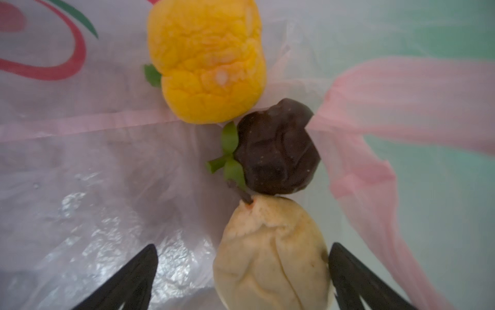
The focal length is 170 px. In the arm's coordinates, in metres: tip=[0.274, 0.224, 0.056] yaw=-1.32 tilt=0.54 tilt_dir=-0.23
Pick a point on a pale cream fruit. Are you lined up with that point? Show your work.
Pale cream fruit: at (270, 255)
Going straight down, the gripper lands at: (241, 252)
Offset right in the picture ≈ 0.010 m
Offset up in the picture ≈ 0.005 m
Picture right, in the arm's axes = (cos(yaw), sin(yaw)) = (cos(-1.32), sin(-1.32)) = (0.248, -0.969)
Picture up, in the arm's axes = (-sin(yaw), cos(yaw)) = (0.969, 0.248)
Move = offset right × picture right + offset up × picture up = 0.010 × (0.248, -0.969) + 0.005 × (0.969, 0.248) = (0.007, -0.008) m
Target = tip + move = (0.274, 0.224) + (0.007, -0.008) = (0.281, 0.216) m
Distance to move = √(0.007² + (-0.008)²) = 0.011 m
Lined up (within 0.02 m)? 0.011 < 0.02, so yes
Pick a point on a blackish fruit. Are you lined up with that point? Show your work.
Blackish fruit: at (278, 147)
Going straight down, the gripper lands at: (241, 252)
Offset right in the picture ≈ 0.020 m
Offset up in the picture ≈ 0.054 m
Picture right, in the arm's axes = (cos(yaw), sin(yaw)) = (cos(-1.32), sin(-1.32)) = (0.248, -0.969)
Picture up, in the arm's axes = (-sin(yaw), cos(yaw)) = (0.969, 0.248)
Move = offset right × picture right + offset up × picture up = 0.020 × (0.248, -0.969) + 0.054 × (0.969, 0.248) = (0.057, -0.006) m
Target = tip + move = (0.274, 0.224) + (0.057, -0.006) = (0.331, 0.218) m
Distance to move = √(0.057² + (-0.006)²) = 0.057 m
Lined up (within 0.02 m)? 0.057 ≥ 0.02, so no
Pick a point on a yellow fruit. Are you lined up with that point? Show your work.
Yellow fruit: at (206, 59)
Going straight down, the gripper lands at: (241, 252)
Offset right in the picture ≈ -0.020 m
Offset up in the picture ≈ 0.092 m
Picture right, in the arm's axes = (cos(yaw), sin(yaw)) = (cos(-1.32), sin(-1.32)) = (0.248, -0.969)
Picture up, in the arm's axes = (-sin(yaw), cos(yaw)) = (0.969, 0.248)
Move = offset right × picture right + offset up × picture up = -0.020 × (0.248, -0.969) + 0.092 × (0.969, 0.248) = (0.084, 0.042) m
Target = tip + move = (0.274, 0.224) + (0.084, 0.042) = (0.358, 0.266) m
Distance to move = √(0.084² + 0.042²) = 0.094 m
Lined up (within 0.02 m)? 0.094 ≥ 0.02, so no
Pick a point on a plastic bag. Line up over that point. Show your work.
Plastic bag: at (80, 188)
Going straight down, the gripper lands at: (241, 252)
Offset right in the picture ≈ -0.093 m
Offset up in the picture ≈ 0.030 m
Picture right, in the arm's axes = (cos(yaw), sin(yaw)) = (cos(-1.32), sin(-1.32)) = (0.248, -0.969)
Picture up, in the arm's axes = (-sin(yaw), cos(yaw)) = (0.969, 0.248)
Move = offset right × picture right + offset up × picture up = -0.093 × (0.248, -0.969) + 0.030 × (0.969, 0.248) = (0.006, 0.098) m
Target = tip + move = (0.274, 0.224) + (0.006, 0.098) = (0.280, 0.322) m
Distance to move = √(0.006² + 0.098²) = 0.098 m
Lined up already (within 0.02 m)? 0.098 ≥ 0.02, so no
